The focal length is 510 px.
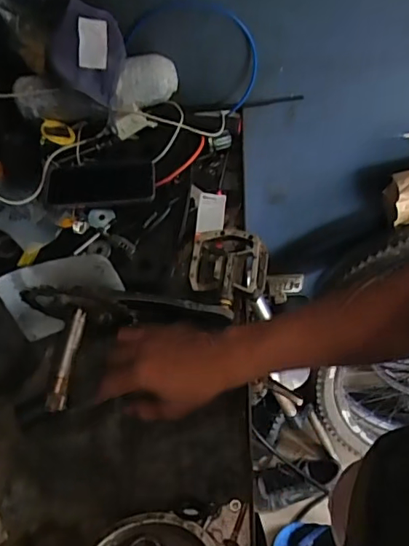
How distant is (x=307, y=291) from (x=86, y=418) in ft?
2.87

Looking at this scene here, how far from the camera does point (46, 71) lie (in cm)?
79.2

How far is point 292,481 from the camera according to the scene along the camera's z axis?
130.1cm

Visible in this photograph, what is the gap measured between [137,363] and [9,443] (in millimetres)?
205

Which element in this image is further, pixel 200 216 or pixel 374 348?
pixel 200 216

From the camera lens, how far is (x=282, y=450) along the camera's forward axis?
1.40 m

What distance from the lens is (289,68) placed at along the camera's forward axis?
0.88 m

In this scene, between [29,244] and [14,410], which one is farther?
[29,244]

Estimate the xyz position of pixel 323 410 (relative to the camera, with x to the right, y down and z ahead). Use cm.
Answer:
(29.3, 33.6, 125.9)

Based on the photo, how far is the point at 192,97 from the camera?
2.929ft

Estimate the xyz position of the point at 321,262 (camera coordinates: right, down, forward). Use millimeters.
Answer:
(292, -28, 1274)

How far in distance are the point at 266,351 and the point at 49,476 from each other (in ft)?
0.93

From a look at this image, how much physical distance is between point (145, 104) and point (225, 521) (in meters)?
0.61

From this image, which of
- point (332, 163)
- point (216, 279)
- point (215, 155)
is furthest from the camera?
point (332, 163)

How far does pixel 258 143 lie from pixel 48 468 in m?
0.70

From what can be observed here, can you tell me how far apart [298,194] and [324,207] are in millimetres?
76

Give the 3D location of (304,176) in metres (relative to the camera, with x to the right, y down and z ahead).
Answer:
(0.214, -0.205, 1.087)

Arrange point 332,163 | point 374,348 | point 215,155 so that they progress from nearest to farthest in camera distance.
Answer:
point 374,348
point 215,155
point 332,163

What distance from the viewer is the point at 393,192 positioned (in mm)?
1032

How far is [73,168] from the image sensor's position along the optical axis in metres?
0.80

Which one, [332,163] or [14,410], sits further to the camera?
[332,163]

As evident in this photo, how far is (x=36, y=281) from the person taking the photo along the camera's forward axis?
658 millimetres

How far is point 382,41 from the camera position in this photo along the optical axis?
0.85m
